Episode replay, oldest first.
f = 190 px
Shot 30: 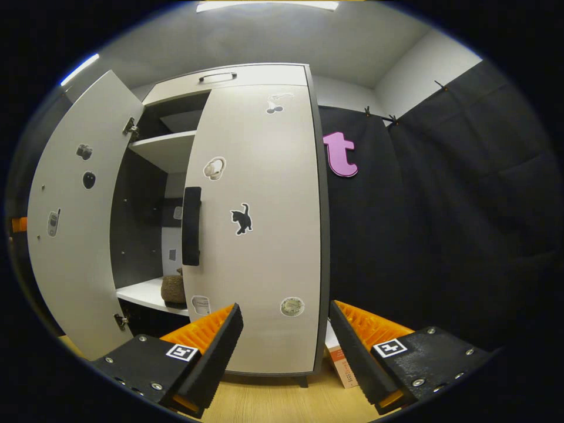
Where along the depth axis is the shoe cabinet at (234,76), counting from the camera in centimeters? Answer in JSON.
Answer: {"value_cm": 38.8}
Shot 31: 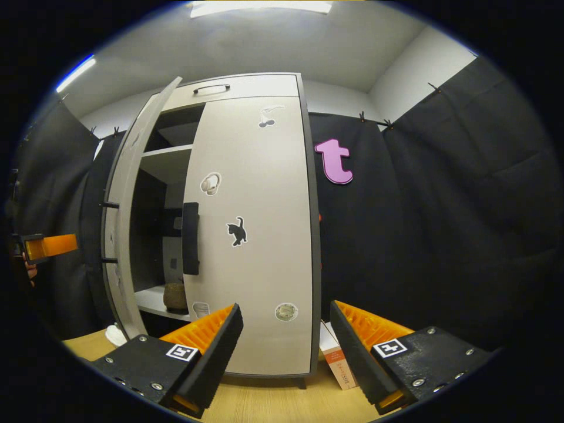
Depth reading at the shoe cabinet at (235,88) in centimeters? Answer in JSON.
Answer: {"value_cm": 42.1}
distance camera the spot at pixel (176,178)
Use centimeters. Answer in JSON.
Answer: {"value_cm": 59.9}
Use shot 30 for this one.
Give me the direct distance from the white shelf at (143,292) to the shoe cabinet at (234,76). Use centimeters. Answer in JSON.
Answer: {"value_cm": 71.3}
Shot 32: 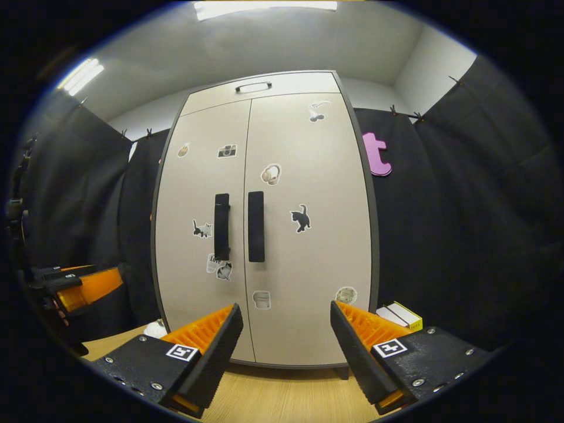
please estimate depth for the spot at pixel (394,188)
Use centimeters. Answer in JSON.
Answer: {"value_cm": 77.4}
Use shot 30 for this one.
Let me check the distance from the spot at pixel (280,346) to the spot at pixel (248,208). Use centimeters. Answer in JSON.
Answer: {"value_cm": 31.5}
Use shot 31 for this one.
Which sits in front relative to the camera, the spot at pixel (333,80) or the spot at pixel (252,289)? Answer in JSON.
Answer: {"value": "spot at pixel (252,289)"}
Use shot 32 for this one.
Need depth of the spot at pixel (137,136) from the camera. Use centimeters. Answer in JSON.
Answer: {"value_cm": 145.1}
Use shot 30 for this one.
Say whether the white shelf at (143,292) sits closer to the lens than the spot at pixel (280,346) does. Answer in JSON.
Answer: {"value": false}
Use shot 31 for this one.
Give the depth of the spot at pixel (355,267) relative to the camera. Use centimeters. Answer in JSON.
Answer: {"value_cm": 75.1}
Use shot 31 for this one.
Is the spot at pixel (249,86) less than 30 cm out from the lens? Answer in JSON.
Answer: {"value": false}
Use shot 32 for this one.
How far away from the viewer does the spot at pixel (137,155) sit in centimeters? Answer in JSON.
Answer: {"value_cm": 81.9}
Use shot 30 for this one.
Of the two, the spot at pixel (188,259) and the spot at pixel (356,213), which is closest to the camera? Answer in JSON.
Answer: {"value": "spot at pixel (188,259)"}
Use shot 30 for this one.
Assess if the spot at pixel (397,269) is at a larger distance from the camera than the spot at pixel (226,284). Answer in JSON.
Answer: {"value": true}
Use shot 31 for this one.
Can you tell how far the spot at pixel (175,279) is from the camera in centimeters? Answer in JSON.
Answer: {"value_cm": 59.0}
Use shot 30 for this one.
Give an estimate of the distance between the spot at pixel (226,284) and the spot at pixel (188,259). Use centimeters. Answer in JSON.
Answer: {"value_cm": 8.3}
